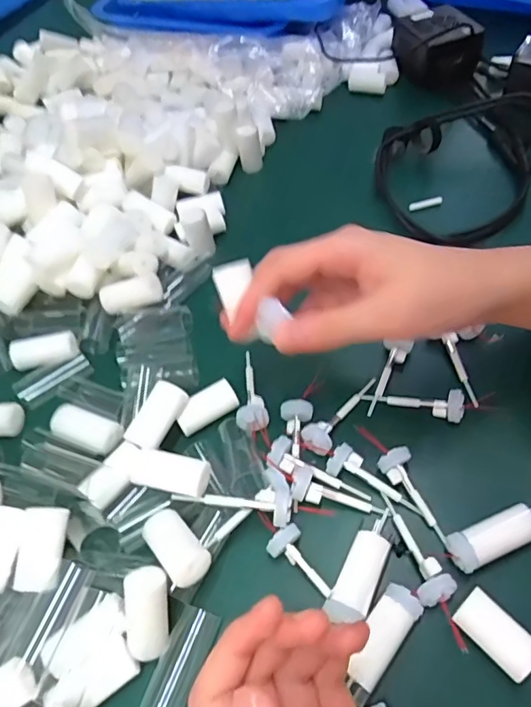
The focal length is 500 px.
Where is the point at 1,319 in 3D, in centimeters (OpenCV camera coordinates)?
(-19.1, -2.4, 39.6)

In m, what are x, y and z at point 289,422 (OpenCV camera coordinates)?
(0.017, 0.045, 0.329)

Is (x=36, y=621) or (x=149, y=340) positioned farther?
(x=149, y=340)

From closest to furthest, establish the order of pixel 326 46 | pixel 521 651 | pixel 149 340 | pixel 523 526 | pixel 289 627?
pixel 289 627, pixel 521 651, pixel 523 526, pixel 149 340, pixel 326 46

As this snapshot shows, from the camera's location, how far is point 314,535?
28.6 cm

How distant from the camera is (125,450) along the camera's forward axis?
0.304 m

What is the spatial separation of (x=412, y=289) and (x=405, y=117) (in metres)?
0.411

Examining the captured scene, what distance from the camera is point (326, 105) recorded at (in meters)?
0.550

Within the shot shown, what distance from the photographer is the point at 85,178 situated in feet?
1.433

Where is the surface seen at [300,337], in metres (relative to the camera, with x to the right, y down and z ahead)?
(0.019, -0.008, 0.252)

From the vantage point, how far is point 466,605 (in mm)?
247

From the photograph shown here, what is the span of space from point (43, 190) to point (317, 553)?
1.080 ft

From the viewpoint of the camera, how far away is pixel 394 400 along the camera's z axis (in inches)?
12.95

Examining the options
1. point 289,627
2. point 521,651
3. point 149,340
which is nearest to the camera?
point 289,627

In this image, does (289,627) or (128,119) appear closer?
(289,627)

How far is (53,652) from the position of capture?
0.266 meters

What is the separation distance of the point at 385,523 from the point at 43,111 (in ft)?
1.801

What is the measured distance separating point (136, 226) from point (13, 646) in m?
0.286

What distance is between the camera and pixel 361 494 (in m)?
0.298

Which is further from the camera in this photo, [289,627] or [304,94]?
[304,94]

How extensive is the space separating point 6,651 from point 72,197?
32.2 cm

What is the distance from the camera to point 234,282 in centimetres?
28.0

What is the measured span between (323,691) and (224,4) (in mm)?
695
